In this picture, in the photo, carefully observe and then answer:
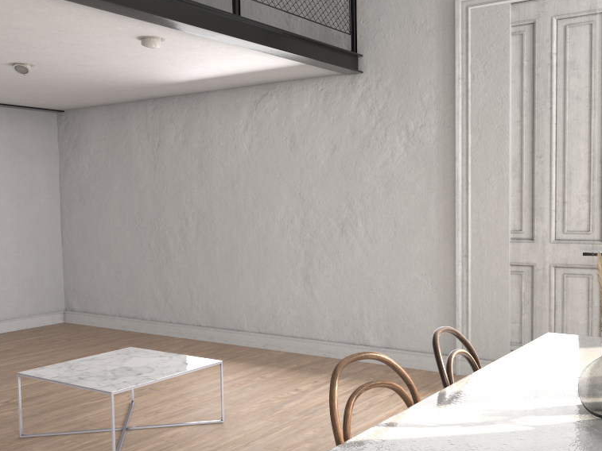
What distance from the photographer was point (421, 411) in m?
1.97

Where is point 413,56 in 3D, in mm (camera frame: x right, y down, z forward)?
(898, -1350, 5647)

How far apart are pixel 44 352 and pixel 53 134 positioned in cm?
283

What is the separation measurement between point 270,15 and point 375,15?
111 cm

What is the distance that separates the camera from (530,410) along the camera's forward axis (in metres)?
1.95

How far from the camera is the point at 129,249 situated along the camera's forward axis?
25.4 feet

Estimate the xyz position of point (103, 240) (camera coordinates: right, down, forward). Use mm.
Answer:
(-2195, 176, 7991)

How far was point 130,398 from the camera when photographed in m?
5.05

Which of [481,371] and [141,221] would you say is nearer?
[481,371]

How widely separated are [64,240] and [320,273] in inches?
144

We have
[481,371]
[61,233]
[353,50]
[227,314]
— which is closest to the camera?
[481,371]

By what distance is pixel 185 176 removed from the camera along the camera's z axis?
283 inches

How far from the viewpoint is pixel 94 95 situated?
23.5 ft

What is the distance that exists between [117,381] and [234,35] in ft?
7.48

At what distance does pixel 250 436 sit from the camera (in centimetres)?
414

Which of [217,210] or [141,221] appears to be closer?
[217,210]

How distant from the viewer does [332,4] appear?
20.0 ft

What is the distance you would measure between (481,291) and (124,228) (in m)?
4.12

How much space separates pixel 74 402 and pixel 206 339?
2207 millimetres

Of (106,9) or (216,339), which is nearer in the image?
(106,9)

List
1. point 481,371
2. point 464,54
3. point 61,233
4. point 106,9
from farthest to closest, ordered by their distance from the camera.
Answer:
point 61,233
point 464,54
point 106,9
point 481,371

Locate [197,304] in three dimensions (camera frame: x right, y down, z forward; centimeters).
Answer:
(-104, 80, 717)

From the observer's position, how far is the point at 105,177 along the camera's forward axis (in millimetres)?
7930
